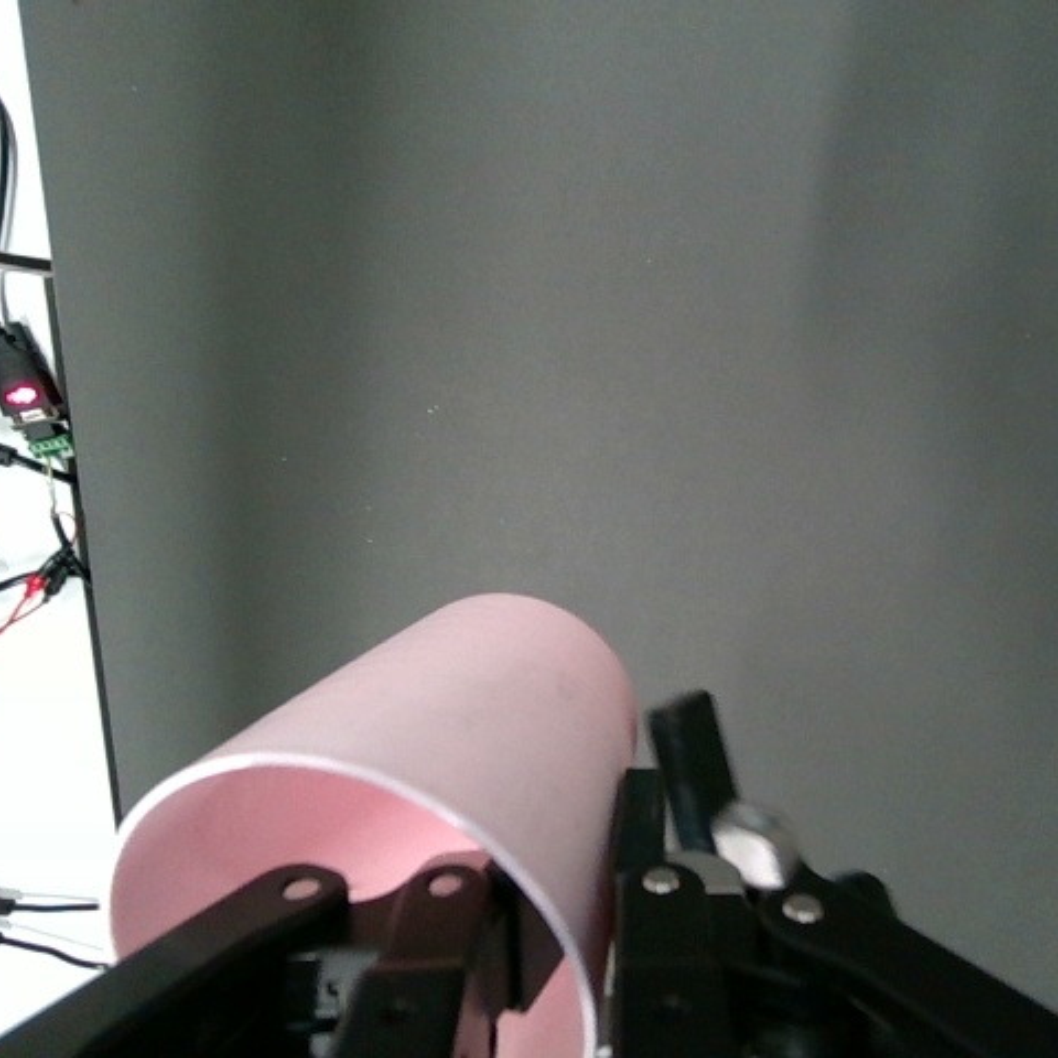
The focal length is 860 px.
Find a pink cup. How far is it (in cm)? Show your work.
Position in the image: (479, 732)
Edge pixels: (164, 782), (606, 839)
Span in pixels = √((606 − 164)² + (839 − 782)²) = 446 px
Physical span ≈ 7.5 cm
Distance from the camera = focal length × physical span ÷ span in pixels = 860 × 7.5 ÷ 446 = 14.5 cm
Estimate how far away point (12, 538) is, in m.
0.594
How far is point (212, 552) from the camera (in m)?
0.576
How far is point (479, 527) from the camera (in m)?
0.549
